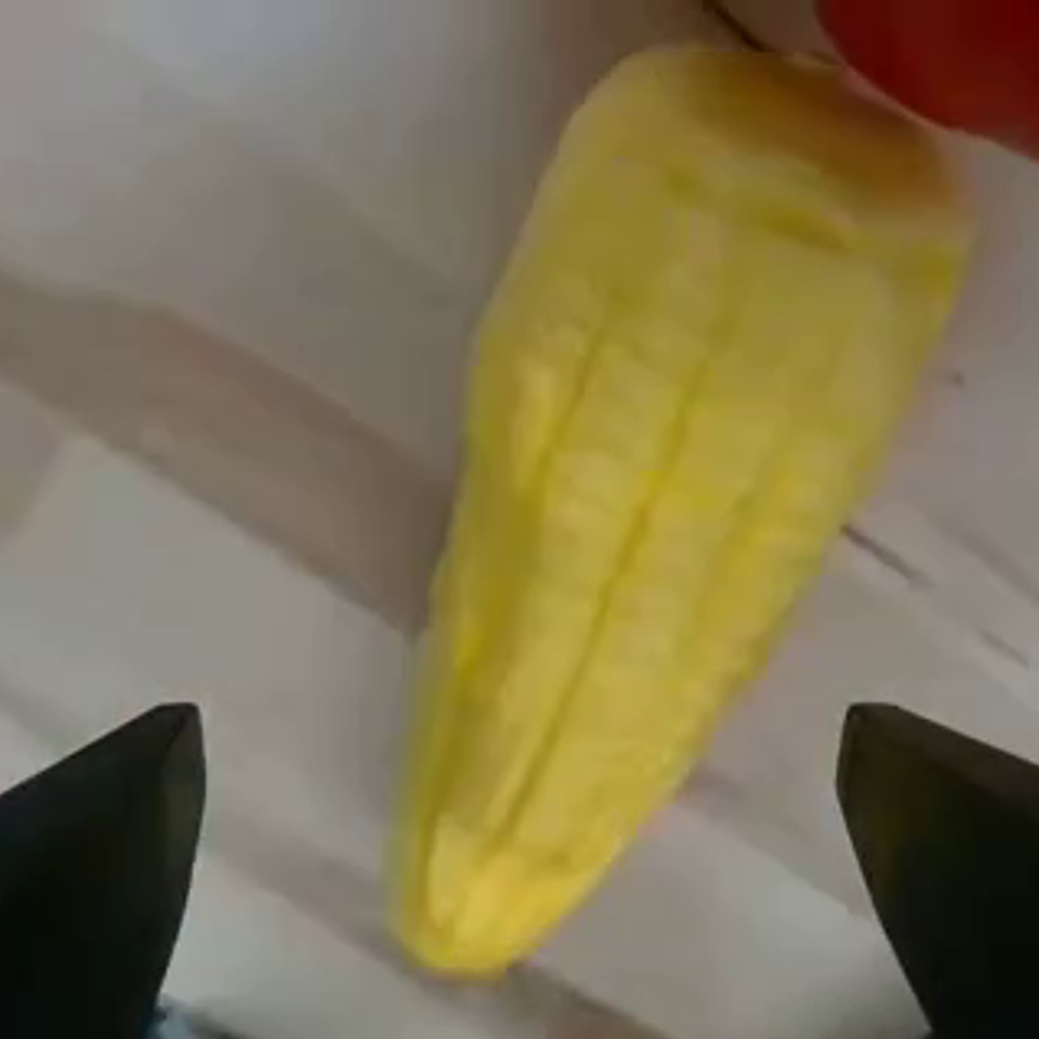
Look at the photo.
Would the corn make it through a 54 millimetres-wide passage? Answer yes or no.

yes

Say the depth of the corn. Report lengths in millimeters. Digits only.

90

